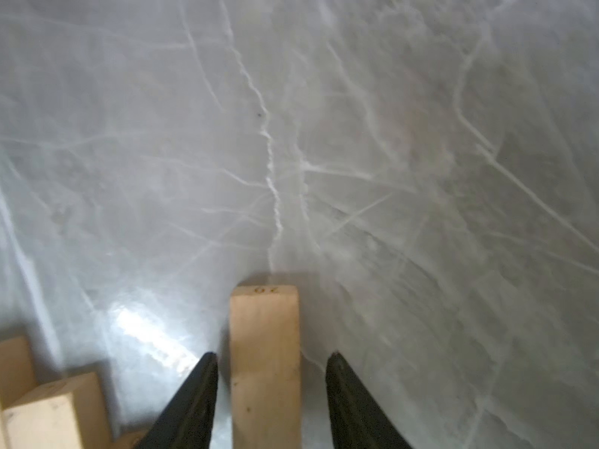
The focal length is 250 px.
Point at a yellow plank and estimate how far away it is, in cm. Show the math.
Pixel: (263, 306)
Opposite edges: (231, 368), (299, 366)
Span in pixels = √((299 − 231)² + (368 − 366)²) = 68 px
True span ≈ 2.3 cm
Distance from the camera = focal length × true span / span in pixels = 250 × 2.3 / 68 = 8.5 cm
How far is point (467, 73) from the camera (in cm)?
10.3
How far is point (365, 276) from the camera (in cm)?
10.3
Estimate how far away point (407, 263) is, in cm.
10.3
